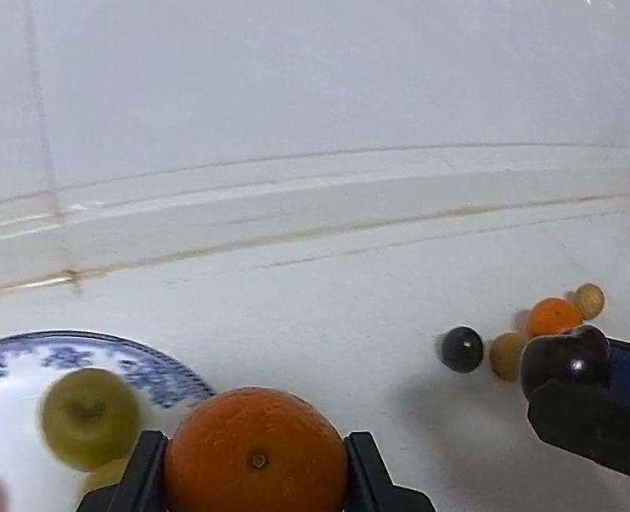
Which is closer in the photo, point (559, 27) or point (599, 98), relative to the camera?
point (559, 27)

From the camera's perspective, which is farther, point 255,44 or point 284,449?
point 255,44

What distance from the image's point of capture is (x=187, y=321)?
0.322m

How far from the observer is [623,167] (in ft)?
1.857

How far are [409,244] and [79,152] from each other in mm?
263

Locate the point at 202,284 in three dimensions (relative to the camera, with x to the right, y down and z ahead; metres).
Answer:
(-0.077, 0.020, 0.354)

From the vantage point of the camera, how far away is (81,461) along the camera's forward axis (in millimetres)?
200

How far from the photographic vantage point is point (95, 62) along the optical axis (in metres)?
0.286

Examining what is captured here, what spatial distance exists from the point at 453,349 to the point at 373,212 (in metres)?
0.158

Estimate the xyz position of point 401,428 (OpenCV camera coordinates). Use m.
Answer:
(0.049, 0.094, 0.274)

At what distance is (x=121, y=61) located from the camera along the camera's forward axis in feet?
0.960

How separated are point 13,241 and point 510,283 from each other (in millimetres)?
373

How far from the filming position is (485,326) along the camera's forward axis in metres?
0.355

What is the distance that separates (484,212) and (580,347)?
0.364m

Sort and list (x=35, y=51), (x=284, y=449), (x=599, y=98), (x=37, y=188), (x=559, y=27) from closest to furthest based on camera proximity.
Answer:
(x=284, y=449), (x=35, y=51), (x=37, y=188), (x=559, y=27), (x=599, y=98)

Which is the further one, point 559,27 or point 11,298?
point 559,27

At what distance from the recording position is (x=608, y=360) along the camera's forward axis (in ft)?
0.465

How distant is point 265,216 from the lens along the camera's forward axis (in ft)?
1.280

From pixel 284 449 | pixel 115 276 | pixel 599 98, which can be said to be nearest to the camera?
pixel 284 449

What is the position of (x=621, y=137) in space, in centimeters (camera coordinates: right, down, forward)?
(37.9, -15.4, 55.4)

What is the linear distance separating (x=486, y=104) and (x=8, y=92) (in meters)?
0.379

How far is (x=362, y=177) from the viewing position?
1.366 ft

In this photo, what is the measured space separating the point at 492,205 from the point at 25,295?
1.367ft
